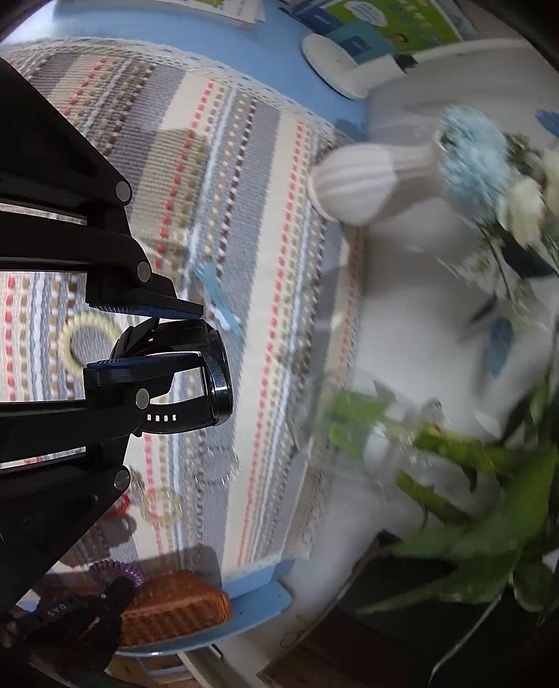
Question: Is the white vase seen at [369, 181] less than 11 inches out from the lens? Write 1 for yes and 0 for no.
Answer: 1

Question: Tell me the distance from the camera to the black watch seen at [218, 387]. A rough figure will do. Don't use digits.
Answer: five inches

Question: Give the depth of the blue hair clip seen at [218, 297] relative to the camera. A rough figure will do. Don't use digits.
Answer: nine inches

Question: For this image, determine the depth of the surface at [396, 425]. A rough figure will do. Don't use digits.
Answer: eight inches

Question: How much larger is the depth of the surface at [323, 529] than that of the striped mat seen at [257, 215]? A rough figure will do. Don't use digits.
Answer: five inches

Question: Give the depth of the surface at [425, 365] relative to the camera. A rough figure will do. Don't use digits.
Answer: eleven inches

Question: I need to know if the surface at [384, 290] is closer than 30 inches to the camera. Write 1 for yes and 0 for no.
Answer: 1

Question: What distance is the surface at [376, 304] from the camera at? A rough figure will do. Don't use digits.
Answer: thirteen inches

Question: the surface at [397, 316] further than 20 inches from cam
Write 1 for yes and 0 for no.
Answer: 0

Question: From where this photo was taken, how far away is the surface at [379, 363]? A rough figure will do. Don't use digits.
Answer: thirteen inches

